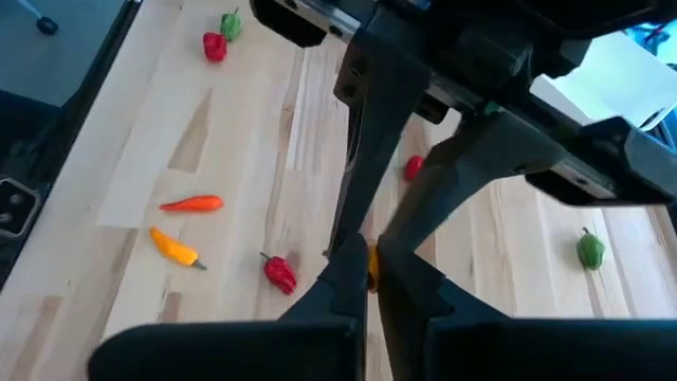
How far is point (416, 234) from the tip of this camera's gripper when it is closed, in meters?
0.02

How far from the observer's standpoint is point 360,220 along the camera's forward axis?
12.2cm

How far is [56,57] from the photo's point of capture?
4.465ft

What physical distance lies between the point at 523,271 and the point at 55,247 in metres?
0.47

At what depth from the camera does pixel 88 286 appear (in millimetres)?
309

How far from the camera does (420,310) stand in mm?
63

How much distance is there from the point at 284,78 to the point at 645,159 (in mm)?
393

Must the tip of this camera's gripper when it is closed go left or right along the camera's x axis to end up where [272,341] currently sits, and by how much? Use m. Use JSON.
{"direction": "left", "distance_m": 0.018}

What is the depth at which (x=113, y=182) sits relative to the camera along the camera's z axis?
0.35 meters

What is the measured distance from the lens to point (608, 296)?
38.1 cm

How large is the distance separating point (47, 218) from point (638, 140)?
17.56 inches

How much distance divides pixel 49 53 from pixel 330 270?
1837 mm

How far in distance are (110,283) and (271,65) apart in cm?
30.8

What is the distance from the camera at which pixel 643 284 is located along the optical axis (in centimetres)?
39.4

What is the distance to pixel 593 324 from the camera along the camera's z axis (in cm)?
3.6

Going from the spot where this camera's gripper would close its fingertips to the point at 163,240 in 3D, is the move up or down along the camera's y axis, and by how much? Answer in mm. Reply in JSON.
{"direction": "down", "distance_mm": 29}

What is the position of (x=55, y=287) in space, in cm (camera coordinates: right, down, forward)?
(-25.9, 8.6, 30.5)

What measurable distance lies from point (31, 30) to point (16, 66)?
0.19m

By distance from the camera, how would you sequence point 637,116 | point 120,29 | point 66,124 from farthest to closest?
point 637,116, point 120,29, point 66,124

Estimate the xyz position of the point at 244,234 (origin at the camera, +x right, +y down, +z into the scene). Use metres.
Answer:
(-0.101, 0.044, 0.350)

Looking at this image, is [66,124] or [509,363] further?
[66,124]

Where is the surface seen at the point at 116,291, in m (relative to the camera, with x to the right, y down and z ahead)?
(-0.208, 0.092, 0.311)

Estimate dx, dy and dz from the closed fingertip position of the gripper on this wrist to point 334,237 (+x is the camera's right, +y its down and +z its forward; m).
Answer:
(-0.014, -0.002, 0.015)

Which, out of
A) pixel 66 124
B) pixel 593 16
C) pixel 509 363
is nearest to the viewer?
pixel 509 363

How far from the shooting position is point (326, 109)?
0.43 m

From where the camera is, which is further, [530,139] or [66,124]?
[66,124]

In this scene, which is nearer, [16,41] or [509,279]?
[509,279]
